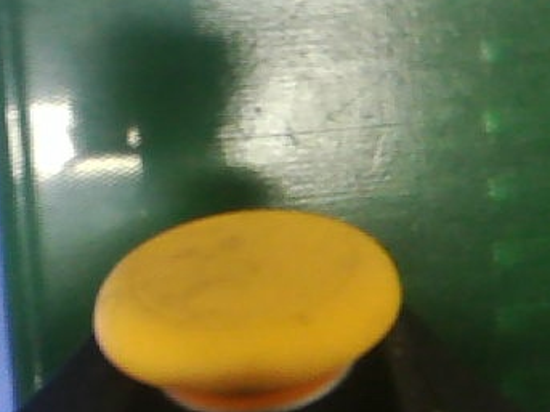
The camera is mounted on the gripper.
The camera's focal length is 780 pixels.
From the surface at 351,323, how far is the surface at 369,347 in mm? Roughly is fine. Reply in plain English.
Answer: Taking depth into account, the surface at 351,323 and the surface at 369,347 are 4 millimeters apart.
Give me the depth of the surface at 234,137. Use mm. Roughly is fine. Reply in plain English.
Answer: Seen from the camera, the surface at 234,137 lies at a depth of 167 millimeters.
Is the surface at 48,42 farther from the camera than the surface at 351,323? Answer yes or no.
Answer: Yes
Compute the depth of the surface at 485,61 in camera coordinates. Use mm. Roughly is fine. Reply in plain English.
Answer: The camera depth at the surface at 485,61 is 171 millimeters.
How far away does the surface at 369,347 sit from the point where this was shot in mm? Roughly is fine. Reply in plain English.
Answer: The camera is separated from the surface at 369,347 by 102 millimeters.
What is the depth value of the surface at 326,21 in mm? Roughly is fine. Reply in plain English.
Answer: The camera sees the surface at 326,21 at a depth of 166 millimeters.
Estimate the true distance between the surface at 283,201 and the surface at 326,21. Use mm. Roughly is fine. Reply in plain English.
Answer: From the surface at 283,201 to the surface at 326,21 it is 39 millimeters.
